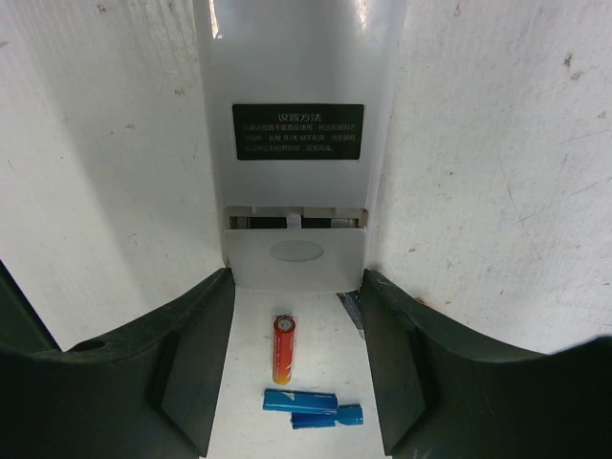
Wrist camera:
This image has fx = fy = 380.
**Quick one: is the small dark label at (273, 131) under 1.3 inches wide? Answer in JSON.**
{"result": true}

